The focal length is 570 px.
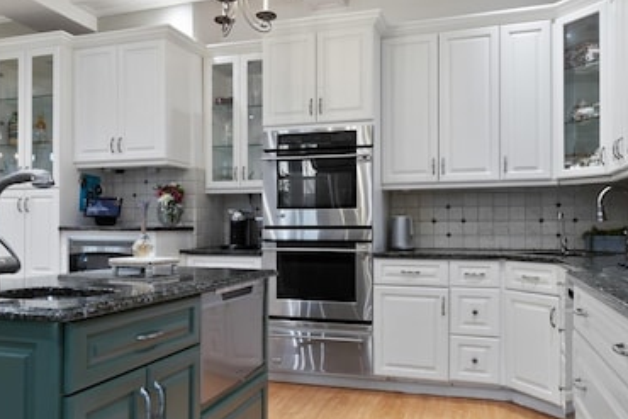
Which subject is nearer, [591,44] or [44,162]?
[591,44]

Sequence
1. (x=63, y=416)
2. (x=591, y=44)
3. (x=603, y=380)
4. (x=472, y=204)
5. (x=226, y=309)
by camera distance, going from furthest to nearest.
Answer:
(x=472, y=204) → (x=591, y=44) → (x=226, y=309) → (x=603, y=380) → (x=63, y=416)

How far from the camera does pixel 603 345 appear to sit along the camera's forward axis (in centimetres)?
162

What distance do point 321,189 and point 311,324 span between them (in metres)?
0.91

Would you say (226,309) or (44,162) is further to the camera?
(44,162)

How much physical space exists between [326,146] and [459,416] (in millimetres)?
1874

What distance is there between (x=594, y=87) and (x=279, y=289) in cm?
232

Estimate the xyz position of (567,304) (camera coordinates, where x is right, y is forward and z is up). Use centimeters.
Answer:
(112, 252, -42)

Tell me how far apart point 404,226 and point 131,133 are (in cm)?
208

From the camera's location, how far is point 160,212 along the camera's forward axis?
4.27 metres

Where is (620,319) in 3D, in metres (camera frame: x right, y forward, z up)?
(0.77, 1.43, -0.28)

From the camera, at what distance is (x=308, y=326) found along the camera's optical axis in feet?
12.4

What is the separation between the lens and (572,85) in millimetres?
3552

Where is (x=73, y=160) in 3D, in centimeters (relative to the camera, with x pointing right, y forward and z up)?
(-182, 430, 37)

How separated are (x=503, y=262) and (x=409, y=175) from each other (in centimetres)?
86

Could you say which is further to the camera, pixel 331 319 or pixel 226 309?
pixel 331 319

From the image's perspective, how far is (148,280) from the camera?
202 centimetres

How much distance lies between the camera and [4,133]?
433 centimetres

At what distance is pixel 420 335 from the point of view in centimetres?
357

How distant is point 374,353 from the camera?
3.66 meters

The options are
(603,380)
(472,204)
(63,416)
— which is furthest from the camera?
(472,204)

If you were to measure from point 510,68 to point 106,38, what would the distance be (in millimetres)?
2836

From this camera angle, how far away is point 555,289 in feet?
10.2
